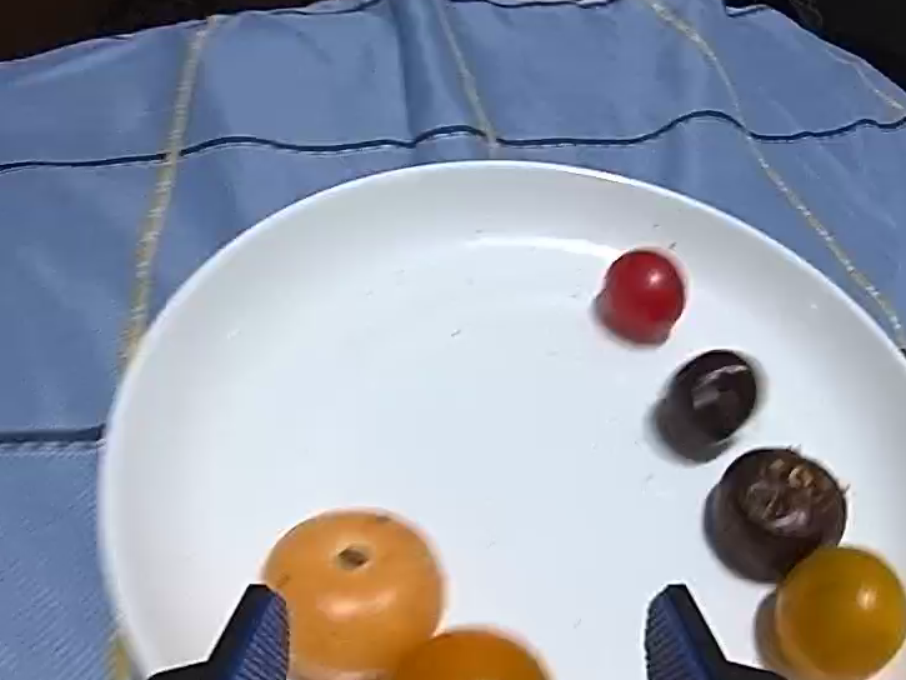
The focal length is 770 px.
Is the width of the red tomato at column 639, row 303 over 1.3 centimeters? Return a boolean.
=> True
Horizontally in the photo, is the path from the red tomato at column 639, row 303 to the white plate at column 403, row 348 to the right or to the left?
=> left
